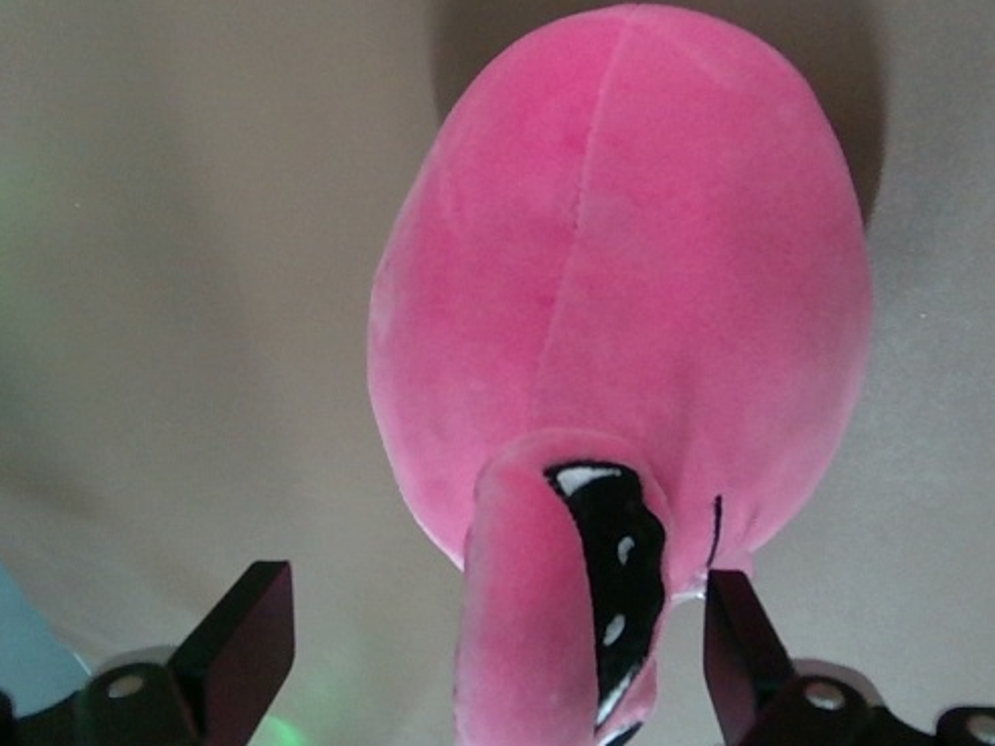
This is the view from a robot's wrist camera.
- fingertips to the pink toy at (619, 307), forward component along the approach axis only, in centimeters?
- 0.5 centimeters
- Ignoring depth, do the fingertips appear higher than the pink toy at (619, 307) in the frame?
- no
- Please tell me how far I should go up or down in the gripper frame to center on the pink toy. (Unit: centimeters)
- 6.6 centimeters up
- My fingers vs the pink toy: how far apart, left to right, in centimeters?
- 2.5 centimeters right
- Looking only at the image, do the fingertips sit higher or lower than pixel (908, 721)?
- higher
